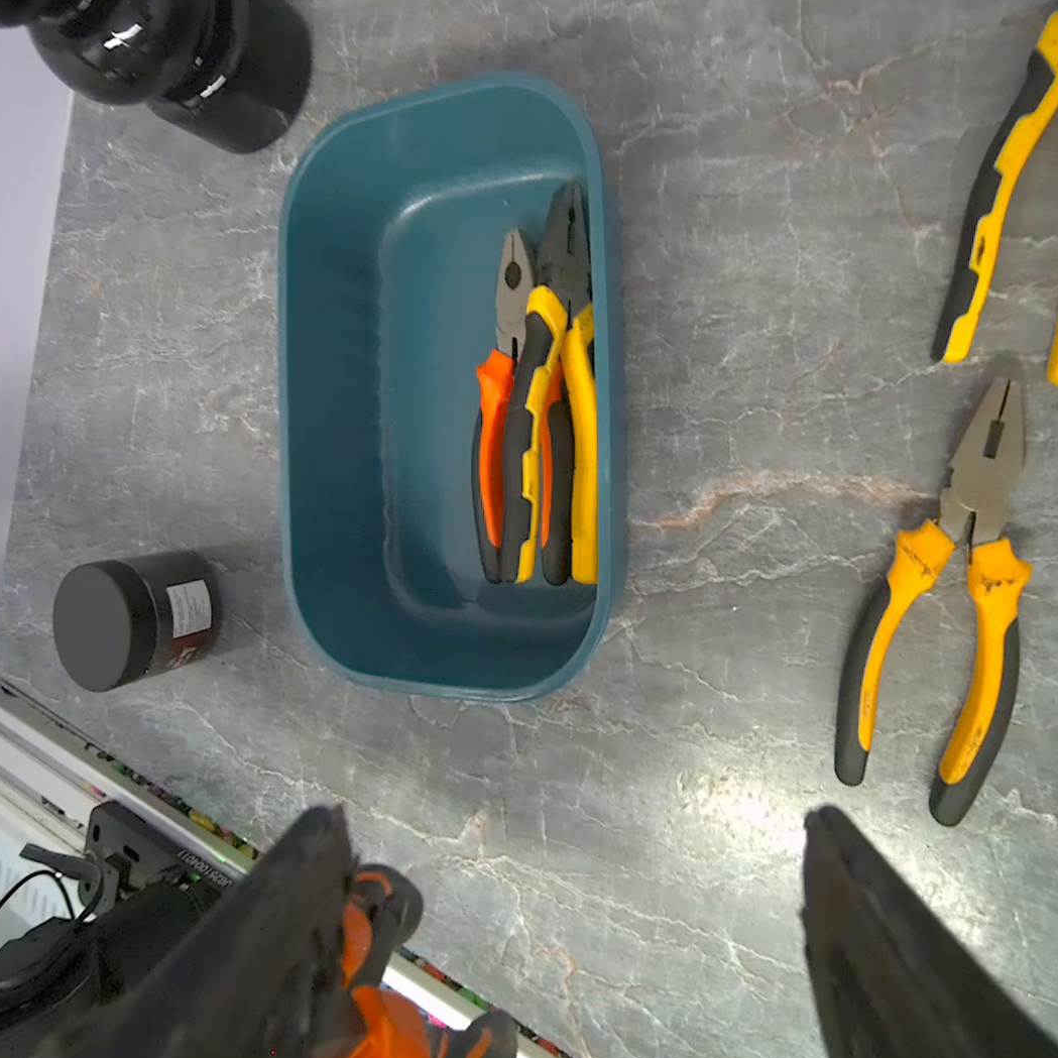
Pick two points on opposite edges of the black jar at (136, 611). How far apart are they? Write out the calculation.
True span: about 6.4 cm
Opposite edges: (126, 559), (150, 675)
Apparent span = sqrt((150 - 126)^2 + (675 - 559)^2) = 118 px
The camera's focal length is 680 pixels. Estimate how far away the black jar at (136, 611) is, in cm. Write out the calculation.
Depth = focal length * true span / apparent span = 680 * 6.4 / 118 = 36.9 cm
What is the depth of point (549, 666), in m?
0.29
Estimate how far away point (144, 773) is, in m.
0.45
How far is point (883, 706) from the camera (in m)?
0.29
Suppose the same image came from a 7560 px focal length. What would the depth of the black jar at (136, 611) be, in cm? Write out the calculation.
Depth = focal length * true span / apparent span = 7560 * 6.4 / 118 = 410.0 cm
